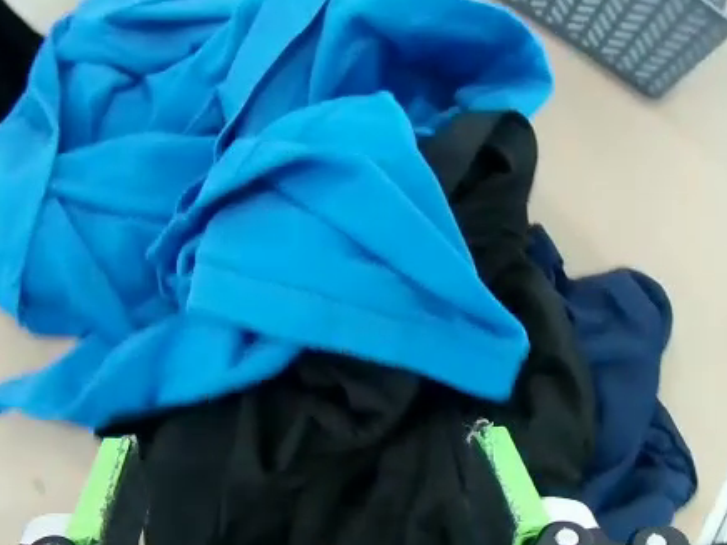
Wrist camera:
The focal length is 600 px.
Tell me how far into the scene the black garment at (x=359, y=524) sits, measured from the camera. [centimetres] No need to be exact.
26
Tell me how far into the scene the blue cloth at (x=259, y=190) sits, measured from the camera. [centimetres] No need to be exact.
27
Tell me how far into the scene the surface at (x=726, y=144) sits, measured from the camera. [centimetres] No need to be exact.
46
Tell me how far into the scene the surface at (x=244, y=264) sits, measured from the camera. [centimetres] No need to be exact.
26
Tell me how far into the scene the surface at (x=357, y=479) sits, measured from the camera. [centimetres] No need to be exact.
27
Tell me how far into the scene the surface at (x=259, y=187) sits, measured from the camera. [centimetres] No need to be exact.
27
